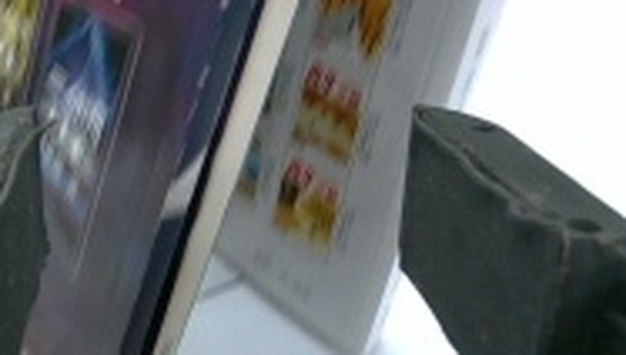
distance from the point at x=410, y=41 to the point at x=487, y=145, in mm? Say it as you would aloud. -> One hundred eight millimetres.
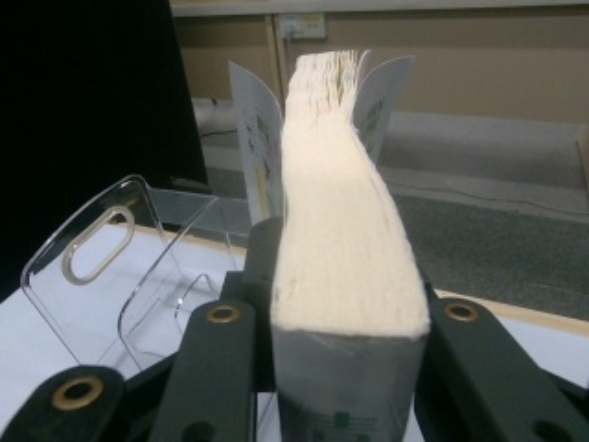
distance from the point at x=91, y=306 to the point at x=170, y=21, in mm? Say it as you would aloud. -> One thousand one hundred twenty-five millimetres.
